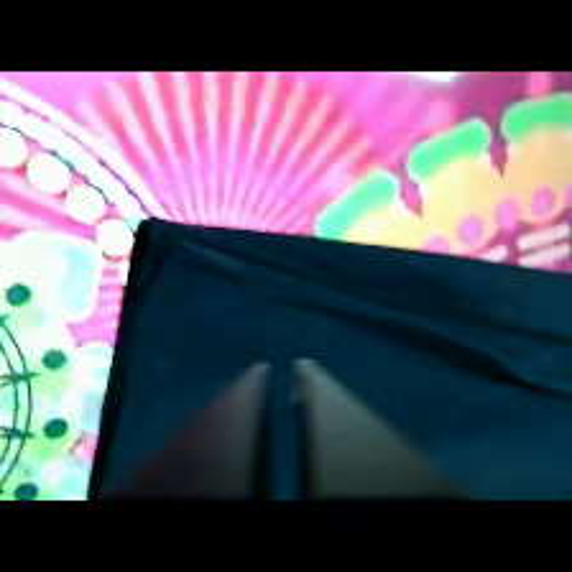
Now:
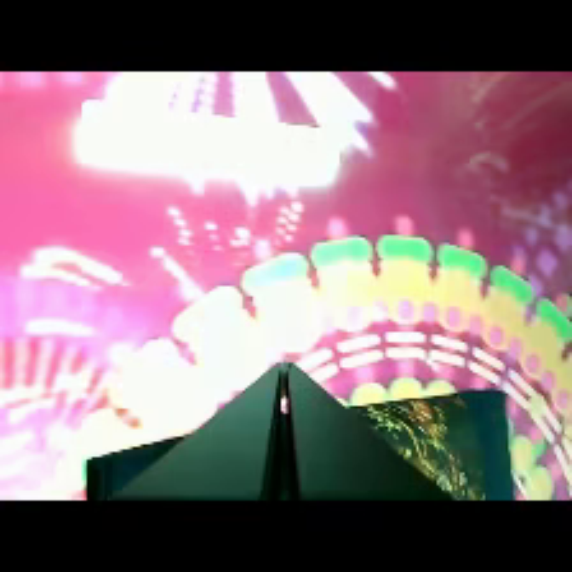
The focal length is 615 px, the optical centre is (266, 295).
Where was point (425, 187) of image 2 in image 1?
out of view
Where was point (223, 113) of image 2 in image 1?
out of view
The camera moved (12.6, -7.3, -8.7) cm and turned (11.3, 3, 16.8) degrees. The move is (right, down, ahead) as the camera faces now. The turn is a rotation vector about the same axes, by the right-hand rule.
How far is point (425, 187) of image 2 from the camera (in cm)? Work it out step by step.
Match in image 1: out of view, so can't triangulate
Estimated depth ~ 50.5 cm
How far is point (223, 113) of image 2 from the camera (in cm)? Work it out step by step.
Match in image 1: out of view, so can't triangulate
Estimated depth ~ 43.4 cm
